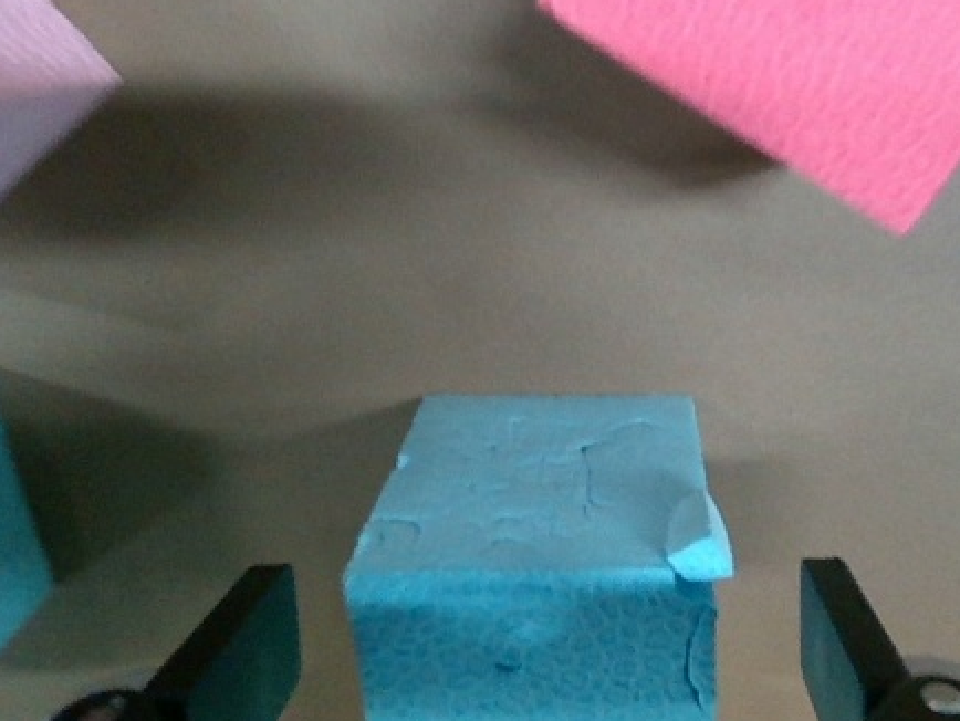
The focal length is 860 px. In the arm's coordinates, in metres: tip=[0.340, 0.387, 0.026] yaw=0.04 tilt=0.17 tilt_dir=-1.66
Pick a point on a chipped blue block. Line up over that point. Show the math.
Chipped blue block: at (540, 560)
Where the gripper would land: (550, 571)
Gap right in the image ≈ 0.001 m
Gap up in the image ≈ 0.023 m
Image right, in the arm's axes = (cos(yaw), sin(yaw)) = (cos(0.04), sin(0.04)) = (0.999, 0.040)
Image up, in the arm's axes = (-sin(yaw), cos(yaw)) = (-0.040, 0.999)
Move = gap right * image right + gap up * image up = 0.001 * (0.999, 0.040) + 0.023 * (-0.040, 0.999) = (0.000, 0.023) m
New position = tip + move = (0.340, 0.387) + (0.000, 0.023) = (0.340, 0.410) m
Distance to move = sqrt(0.000^2 + 0.023^2) = 0.023 m
Lined up before the move (within 0.02 m)? 0.023 >= 0.02, so no
